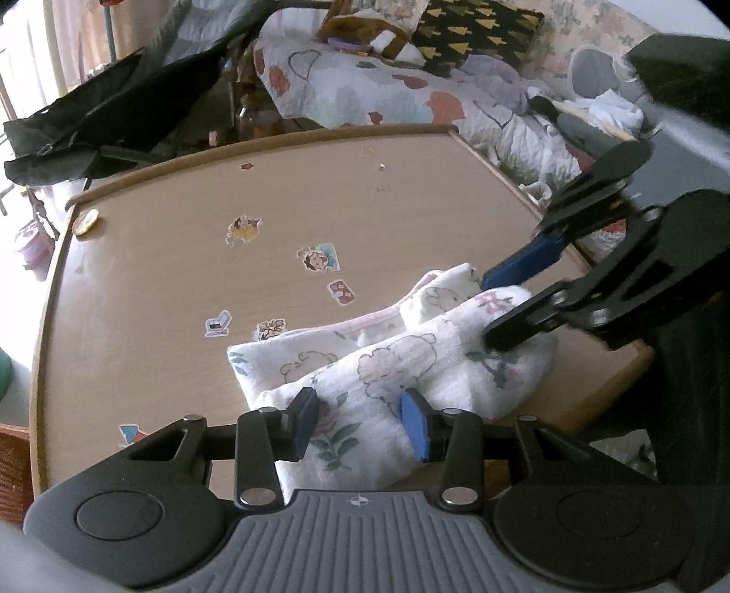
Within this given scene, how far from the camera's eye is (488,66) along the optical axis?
76.3 cm

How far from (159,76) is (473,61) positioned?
0.865 metres

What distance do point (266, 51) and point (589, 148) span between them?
971 mm

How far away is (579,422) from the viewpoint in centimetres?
19.1

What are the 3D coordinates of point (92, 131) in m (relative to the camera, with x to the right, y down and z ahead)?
(-0.495, -0.347, 0.418)

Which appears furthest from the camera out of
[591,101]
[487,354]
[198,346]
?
[591,101]

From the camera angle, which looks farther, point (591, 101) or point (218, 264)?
point (591, 101)

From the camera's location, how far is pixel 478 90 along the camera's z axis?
72.9 cm

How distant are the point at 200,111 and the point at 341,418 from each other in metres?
1.344

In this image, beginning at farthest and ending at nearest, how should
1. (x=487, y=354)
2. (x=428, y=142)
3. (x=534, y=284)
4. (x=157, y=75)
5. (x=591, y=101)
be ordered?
(x=591, y=101) > (x=157, y=75) > (x=428, y=142) > (x=534, y=284) > (x=487, y=354)

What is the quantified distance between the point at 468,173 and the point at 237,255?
0.854ft

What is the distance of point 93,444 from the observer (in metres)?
0.151

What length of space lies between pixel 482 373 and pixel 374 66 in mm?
911

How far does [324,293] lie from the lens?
0.230 meters

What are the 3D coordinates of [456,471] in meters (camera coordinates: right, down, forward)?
(0.021, 0.034, 0.068)

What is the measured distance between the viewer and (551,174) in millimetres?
584

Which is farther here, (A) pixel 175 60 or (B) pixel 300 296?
(A) pixel 175 60

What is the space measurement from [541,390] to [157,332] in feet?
0.850

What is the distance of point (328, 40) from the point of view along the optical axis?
82.0 cm

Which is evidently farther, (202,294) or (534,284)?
(534,284)

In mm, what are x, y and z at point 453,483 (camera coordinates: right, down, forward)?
(20, 35, 64)

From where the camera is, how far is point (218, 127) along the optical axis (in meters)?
1.089

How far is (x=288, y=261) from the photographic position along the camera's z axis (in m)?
0.243
